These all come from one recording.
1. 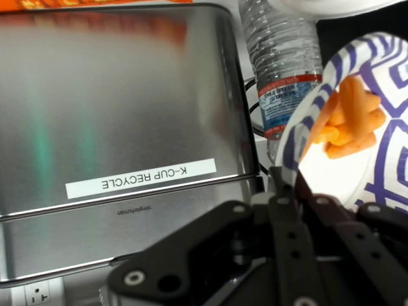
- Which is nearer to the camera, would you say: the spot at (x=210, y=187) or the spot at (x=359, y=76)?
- The spot at (x=359, y=76) is nearer the lens.
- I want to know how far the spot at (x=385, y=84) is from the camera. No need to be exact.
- The spot at (x=385, y=84) sits about 176 millimetres away.
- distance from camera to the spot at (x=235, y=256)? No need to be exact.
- Roughly 124 millimetres from the viewpoint.
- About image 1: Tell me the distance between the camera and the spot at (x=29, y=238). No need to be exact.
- Close to 244 millimetres.
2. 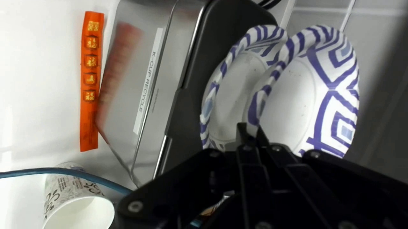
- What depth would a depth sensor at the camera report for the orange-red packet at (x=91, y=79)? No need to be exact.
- Approximately 361 millimetres.
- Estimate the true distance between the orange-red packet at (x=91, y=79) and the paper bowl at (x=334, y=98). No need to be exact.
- They're about 331 millimetres apart.
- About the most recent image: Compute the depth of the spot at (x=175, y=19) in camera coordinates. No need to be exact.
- Maybe 224 millimetres.
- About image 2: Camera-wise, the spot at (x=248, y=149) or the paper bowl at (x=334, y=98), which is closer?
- That's the spot at (x=248, y=149).
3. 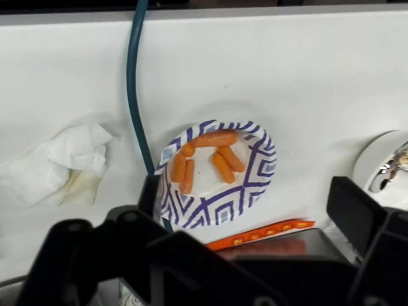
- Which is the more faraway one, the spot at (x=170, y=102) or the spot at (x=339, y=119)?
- The more distant is the spot at (x=339, y=119).
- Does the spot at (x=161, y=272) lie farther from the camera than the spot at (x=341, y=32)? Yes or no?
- No.
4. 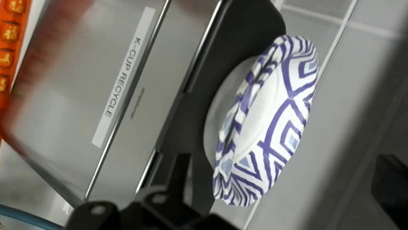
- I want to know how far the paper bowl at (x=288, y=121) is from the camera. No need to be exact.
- It's roughly 224 millimetres from the lens.
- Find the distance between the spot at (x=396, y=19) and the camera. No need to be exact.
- Close to 425 millimetres.
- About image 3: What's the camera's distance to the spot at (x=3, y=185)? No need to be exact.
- 307 millimetres.
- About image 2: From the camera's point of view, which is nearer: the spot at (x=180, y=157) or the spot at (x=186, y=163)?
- The spot at (x=186, y=163), it seems.
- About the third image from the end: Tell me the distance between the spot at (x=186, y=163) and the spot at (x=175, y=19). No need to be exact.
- I'd say 162 millimetres.
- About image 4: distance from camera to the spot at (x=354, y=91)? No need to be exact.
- 447 millimetres from the camera.
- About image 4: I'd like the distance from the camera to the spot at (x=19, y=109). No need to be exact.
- It's 356 millimetres away.
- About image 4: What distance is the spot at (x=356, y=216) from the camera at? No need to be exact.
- Close to 424 millimetres.
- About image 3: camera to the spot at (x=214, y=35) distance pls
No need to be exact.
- Looks like 292 millimetres.
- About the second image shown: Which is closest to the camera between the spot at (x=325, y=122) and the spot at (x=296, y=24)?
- Pretty sure it's the spot at (x=325, y=122).
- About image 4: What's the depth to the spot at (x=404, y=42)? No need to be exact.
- Maybe 418 millimetres.
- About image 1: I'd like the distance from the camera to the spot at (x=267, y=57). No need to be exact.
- About 248 millimetres from the camera.
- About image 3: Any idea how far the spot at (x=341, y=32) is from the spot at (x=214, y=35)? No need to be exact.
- Roughly 138 millimetres in a straight line.
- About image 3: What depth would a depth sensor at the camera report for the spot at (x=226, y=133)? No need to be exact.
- I'd estimate 346 millimetres.
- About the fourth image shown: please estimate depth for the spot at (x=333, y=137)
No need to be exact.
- Somewhere near 455 millimetres.
